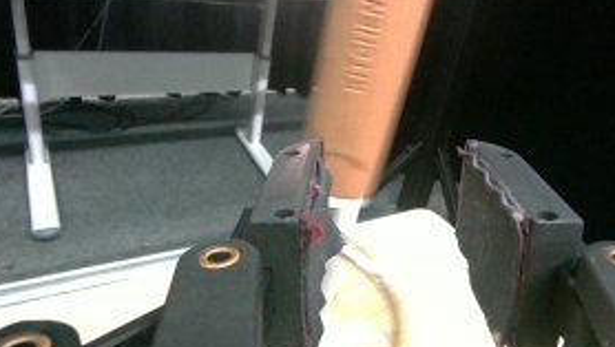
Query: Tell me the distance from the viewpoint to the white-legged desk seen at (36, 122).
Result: around 4.9 ft
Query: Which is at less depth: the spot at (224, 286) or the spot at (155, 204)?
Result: the spot at (224, 286)
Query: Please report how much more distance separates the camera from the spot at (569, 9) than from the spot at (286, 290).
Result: around 3.4 ft
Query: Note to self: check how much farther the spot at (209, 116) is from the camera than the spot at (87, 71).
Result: around 1.9 ft
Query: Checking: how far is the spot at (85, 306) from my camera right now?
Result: around 1.5 ft
